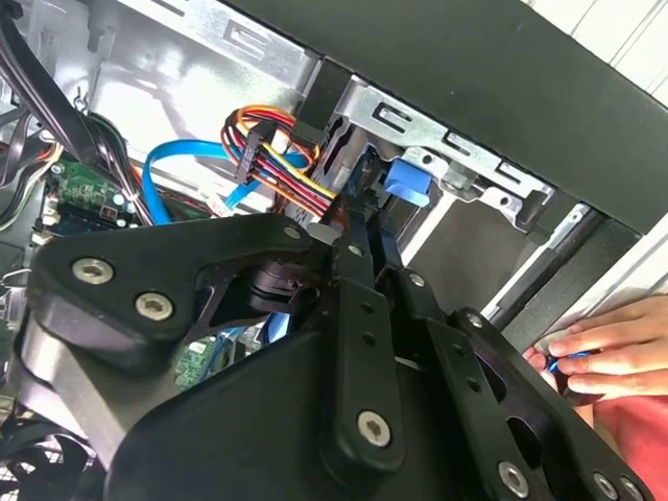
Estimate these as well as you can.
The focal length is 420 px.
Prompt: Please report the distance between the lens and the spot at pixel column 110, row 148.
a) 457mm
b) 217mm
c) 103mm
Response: b

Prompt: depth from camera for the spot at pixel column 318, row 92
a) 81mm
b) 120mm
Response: b

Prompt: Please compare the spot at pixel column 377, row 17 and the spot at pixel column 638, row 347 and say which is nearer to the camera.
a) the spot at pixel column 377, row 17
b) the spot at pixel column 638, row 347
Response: a

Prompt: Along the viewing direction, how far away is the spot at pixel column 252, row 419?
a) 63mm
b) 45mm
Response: a

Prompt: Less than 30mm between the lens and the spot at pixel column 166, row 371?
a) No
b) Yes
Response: a

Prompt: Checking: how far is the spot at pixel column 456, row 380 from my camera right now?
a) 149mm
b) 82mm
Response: b

